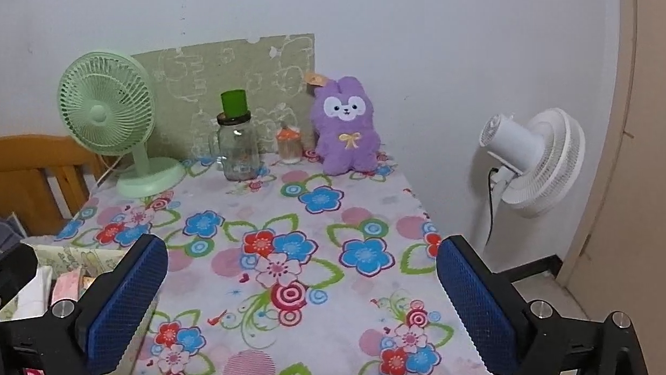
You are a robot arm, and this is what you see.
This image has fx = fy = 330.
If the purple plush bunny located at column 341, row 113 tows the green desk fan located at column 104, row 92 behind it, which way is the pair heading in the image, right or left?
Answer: Right.
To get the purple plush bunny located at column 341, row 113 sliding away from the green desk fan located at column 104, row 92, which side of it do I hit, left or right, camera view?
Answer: Left.
